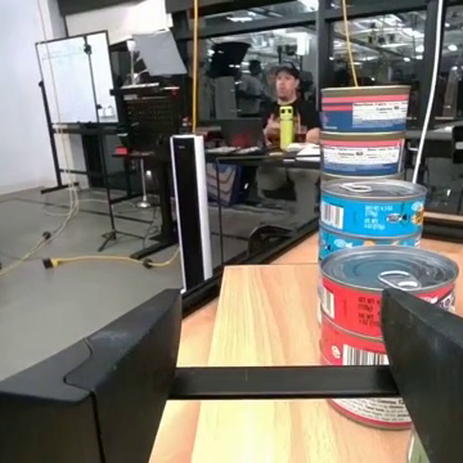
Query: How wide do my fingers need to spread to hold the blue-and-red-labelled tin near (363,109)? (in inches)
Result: About 1.5 in, judging by the image.
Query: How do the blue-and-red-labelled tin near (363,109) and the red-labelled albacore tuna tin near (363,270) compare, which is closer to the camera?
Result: I'd say the red-labelled albacore tuna tin.
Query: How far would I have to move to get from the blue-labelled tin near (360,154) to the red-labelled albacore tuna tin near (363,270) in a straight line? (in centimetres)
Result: ~16.1 cm
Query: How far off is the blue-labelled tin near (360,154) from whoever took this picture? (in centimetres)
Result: Maybe 39.7 cm.
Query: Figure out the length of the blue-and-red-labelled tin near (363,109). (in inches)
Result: It's 3.1 in long.
